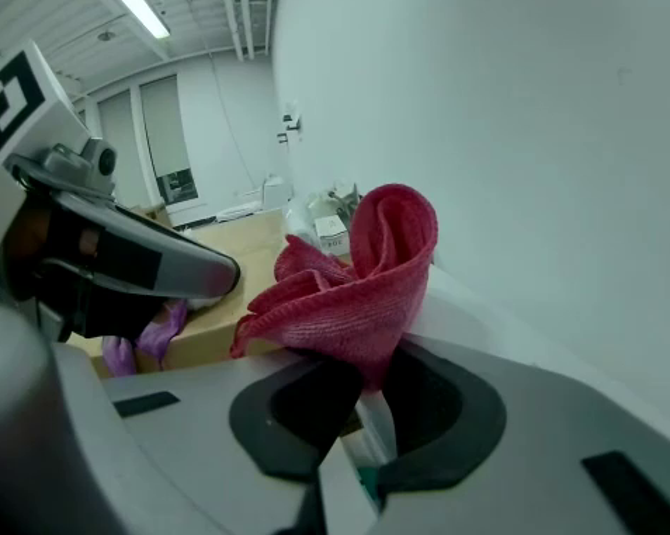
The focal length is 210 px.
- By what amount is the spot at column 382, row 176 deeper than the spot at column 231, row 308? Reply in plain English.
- I'd say 90 mm.
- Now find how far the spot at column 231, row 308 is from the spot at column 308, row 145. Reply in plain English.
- It comes to 1070 mm.
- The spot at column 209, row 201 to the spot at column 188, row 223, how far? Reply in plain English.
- Around 564 mm, point to point.
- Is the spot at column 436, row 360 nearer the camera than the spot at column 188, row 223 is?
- yes
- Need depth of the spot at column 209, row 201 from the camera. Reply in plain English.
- Depth: 3233 mm.
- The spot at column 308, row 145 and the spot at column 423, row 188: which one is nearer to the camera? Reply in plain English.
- The spot at column 423, row 188, I think.
